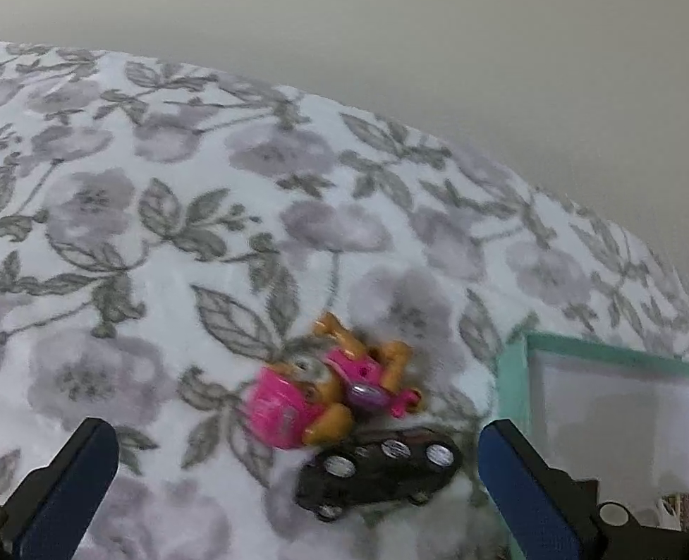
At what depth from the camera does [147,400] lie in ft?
0.589

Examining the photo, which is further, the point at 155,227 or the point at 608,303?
the point at 608,303

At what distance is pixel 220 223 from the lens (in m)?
0.249

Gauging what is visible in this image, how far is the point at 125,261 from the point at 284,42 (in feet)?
0.800

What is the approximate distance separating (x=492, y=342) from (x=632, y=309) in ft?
0.516

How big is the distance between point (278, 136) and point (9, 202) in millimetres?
200

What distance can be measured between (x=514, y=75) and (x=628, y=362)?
0.236 meters

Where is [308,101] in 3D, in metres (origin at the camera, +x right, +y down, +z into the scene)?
(-0.027, -0.148, 0.338)

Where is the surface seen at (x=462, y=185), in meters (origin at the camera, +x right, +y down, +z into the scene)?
(0.092, -0.073, 0.321)

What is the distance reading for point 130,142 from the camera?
274 mm

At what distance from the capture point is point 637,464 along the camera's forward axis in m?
0.215

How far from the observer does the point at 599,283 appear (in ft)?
0.986

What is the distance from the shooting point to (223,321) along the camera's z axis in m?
0.213

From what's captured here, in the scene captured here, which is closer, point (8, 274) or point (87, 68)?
point (8, 274)

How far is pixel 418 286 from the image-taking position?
24.7 centimetres

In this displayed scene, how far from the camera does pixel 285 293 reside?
0.753 feet

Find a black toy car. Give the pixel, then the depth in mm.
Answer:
[379, 471], 159 mm

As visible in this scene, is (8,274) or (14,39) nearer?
(8,274)
